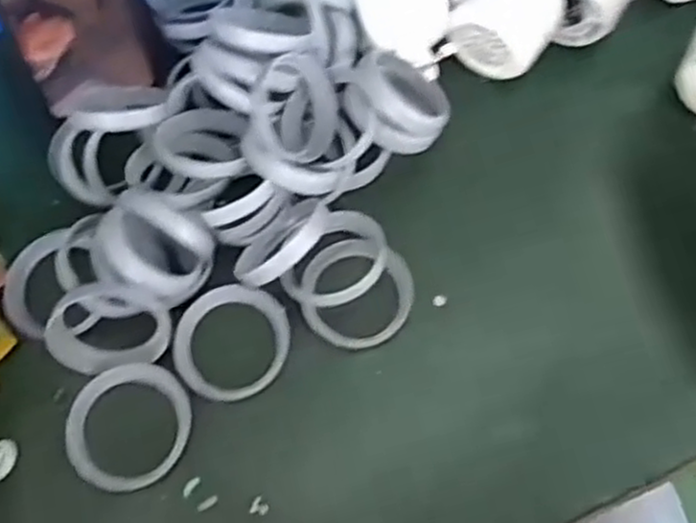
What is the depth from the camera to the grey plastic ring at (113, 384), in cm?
37.7
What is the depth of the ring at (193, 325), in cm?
40.0
